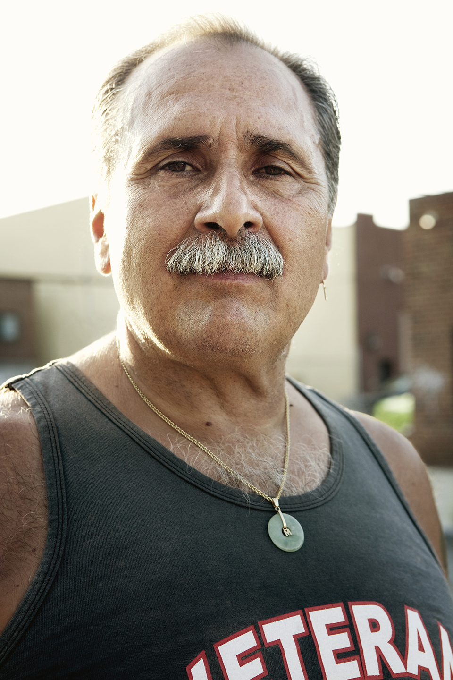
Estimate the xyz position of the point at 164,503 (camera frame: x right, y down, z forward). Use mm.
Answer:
(-159, 420, 1443)

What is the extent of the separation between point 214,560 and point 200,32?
1598 mm

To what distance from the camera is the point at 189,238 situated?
1.52m

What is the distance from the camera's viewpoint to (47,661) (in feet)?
3.92

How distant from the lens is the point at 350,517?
5.60ft

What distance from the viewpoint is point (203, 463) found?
1631 mm

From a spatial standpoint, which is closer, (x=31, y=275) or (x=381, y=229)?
(x=31, y=275)

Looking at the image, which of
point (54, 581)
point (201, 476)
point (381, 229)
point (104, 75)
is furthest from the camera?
point (381, 229)

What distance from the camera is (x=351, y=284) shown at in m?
24.0

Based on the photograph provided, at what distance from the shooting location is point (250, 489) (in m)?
1.60

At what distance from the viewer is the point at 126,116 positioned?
1.76 meters

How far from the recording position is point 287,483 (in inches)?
68.4

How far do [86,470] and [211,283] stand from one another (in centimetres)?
58

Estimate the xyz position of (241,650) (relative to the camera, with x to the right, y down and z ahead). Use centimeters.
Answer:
(4, 71, 129)

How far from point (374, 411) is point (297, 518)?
17.1 meters

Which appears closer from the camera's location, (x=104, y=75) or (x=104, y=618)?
(x=104, y=618)

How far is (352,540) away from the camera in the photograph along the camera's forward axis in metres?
1.64

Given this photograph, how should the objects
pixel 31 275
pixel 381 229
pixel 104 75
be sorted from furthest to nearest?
pixel 381 229, pixel 31 275, pixel 104 75

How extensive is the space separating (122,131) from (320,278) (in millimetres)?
782

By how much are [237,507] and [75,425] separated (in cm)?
49

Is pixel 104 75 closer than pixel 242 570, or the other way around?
pixel 242 570

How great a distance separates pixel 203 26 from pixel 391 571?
70.8 inches

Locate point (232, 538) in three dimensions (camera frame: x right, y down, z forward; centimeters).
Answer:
(2, 51, 146)
